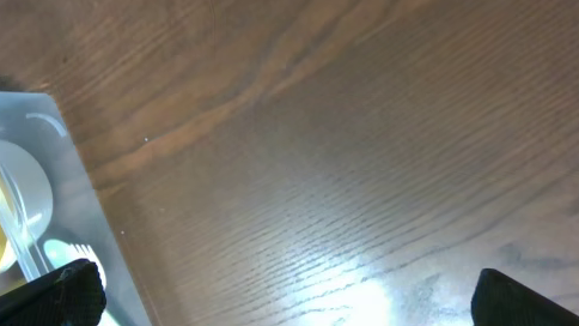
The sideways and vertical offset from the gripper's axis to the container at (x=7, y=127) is 216 millimetres left and 35 millimetres down.
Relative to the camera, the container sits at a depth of 301 millimetres.
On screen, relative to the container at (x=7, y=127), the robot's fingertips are lower.
